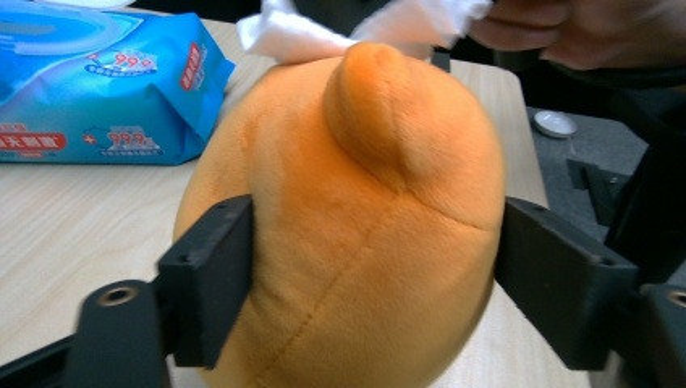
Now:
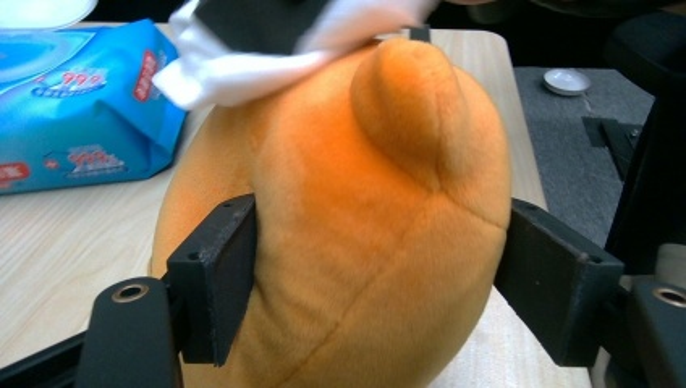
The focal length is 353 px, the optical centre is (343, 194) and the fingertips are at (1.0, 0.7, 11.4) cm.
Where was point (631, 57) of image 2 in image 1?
[635, 111]
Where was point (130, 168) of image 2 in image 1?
[164, 153]
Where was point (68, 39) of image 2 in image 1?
[117, 22]
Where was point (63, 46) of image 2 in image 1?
[113, 27]
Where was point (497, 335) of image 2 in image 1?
[511, 346]
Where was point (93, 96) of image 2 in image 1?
[144, 79]
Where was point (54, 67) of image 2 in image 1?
[105, 46]
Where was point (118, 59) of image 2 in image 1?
[167, 47]
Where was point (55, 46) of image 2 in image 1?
[105, 27]
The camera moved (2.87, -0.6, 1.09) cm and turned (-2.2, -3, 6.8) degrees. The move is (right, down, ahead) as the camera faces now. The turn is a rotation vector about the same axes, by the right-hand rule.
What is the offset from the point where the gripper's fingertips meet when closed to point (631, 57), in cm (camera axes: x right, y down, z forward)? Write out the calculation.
In image 1: (635, 111)
Lens distortion: small
With the camera's turn undone = (635, 111) rotated by (2.2, 3, -6.8) degrees = (658, 55)
Parallax in x = 658 − 631 = 27 px
Pixels from centre = 658 − 343 = 315 px
Depth = (focal length × move right − pixels from centre × move ahead) / parallax = (353 × 2.87 − 315 × 1.09) / 27 = (1013.11 − 343.35) / 27 = 669.76 / 27 = 24.8 cm
Right of the camera ≈ 20.6 cm
Down from the camera ≈ -9.7 cm
Offset = (right, down, depth) − fingertips = (20.6, -9.7, 24.8) − (1.0, 0.7, 11.4) = (19.6, -10.4, 13.4) cm
Between the fingers? no
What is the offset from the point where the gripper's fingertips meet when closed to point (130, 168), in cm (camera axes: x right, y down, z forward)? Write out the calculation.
In image 1: (164, 153)
Lens distortion: small
With the camera's turn undone = (164, 153) rotated by (2.2, 3, -6.8) degrees = (182, 160)
Parallax in x = 182 − 130 = 52 px
Pixels from centre = 182 − 343 = -161 px
Depth = (focal length × move right − pixels from centre × move ahead) / parallax = (353 × 2.87 − (-161) × 1.09) / 52 = (1013.11 − (-175.49)) / 52 = 1188.6 / 52 = 22.9 cm
Right of the camera = (x − centre x) × depth / focal length = (130 − 343) × 22.9 / 353 = -13.8 cm
Down from the camera = (y − centre y) × depth / focal length = (168 − 194) × 22.9 / 353 = -1.7 cm
Offset = (right, down, depth) − fingertips = (-13.8, -1.7, 22.9) − (1.0, 0.7, 11.4) = (-14.8, -2.4, 11.5) cm
Between the fingers? no
